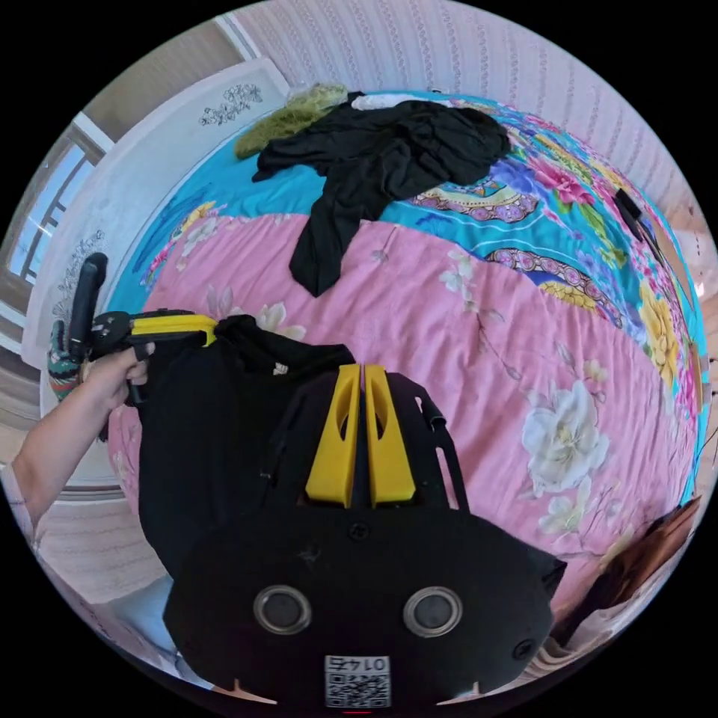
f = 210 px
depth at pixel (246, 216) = 35.6 cm
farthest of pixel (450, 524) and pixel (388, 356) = pixel (388, 356)
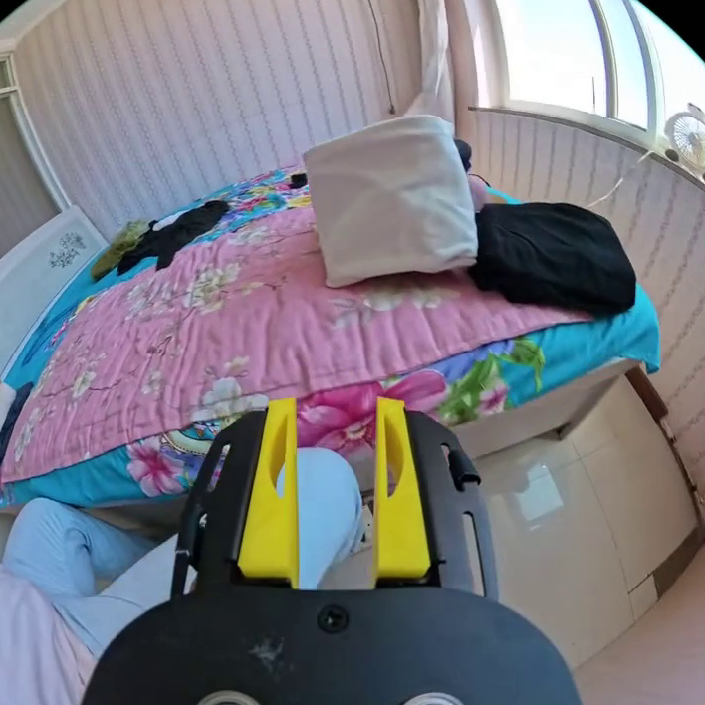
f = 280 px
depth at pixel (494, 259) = 48.8 cm
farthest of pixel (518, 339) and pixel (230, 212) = pixel (230, 212)
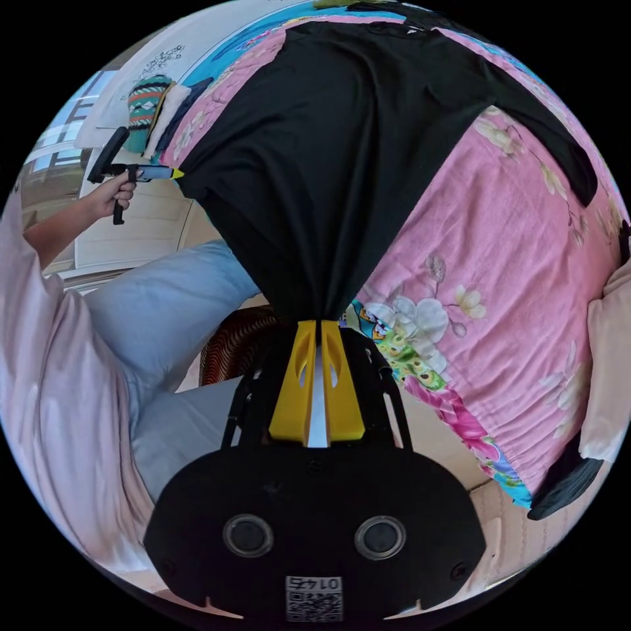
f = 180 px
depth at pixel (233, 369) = 46.5 cm
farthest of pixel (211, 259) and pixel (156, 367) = pixel (211, 259)
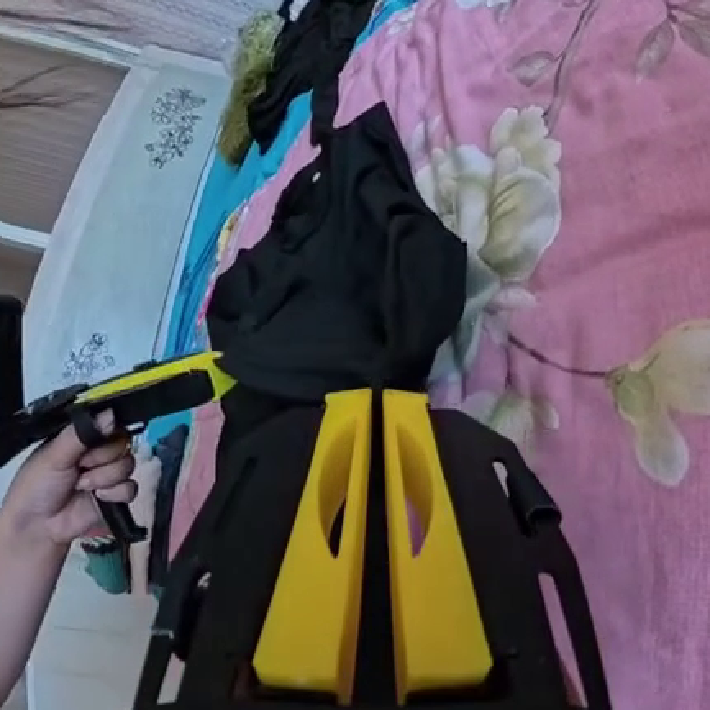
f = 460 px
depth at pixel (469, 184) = 31.9 cm
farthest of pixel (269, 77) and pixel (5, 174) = pixel (5, 174)
